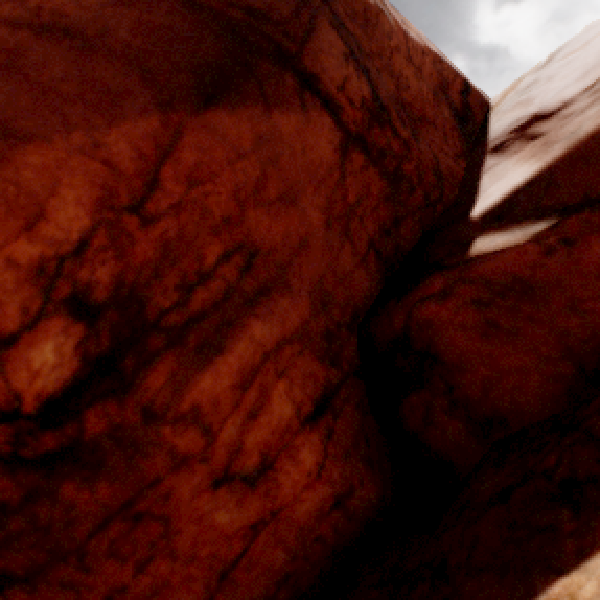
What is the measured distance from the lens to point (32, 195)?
5.14 meters

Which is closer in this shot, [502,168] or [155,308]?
[155,308]

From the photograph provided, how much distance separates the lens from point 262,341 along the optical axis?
5.95m

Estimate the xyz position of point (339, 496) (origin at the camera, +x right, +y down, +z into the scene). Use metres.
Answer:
(0.42, 1.75, 6.50)

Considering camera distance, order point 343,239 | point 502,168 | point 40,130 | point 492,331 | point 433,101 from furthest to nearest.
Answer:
point 433,101, point 502,168, point 343,239, point 492,331, point 40,130

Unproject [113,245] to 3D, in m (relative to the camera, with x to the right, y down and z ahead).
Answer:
(-1.33, -0.45, 5.33)

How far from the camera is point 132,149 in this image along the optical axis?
5.52 metres

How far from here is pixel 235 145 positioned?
588 cm

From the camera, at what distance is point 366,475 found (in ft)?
22.1

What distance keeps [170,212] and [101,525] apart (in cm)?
253

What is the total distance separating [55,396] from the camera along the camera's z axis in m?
5.35

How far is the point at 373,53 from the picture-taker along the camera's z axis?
7886 millimetres

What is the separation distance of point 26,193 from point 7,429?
66.6 inches

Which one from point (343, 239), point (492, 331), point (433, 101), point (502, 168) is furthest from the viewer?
point (433, 101)

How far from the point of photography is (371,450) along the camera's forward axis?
22.7ft

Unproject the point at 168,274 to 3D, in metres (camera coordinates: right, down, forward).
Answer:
(-0.98, -0.24, 5.52)

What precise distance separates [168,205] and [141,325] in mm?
930

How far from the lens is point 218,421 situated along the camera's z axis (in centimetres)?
585

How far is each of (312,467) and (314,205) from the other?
241cm

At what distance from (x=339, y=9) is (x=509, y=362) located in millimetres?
4317

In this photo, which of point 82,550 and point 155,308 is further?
point 82,550

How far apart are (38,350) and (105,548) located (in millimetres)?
1848

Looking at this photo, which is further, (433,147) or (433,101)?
(433,101)
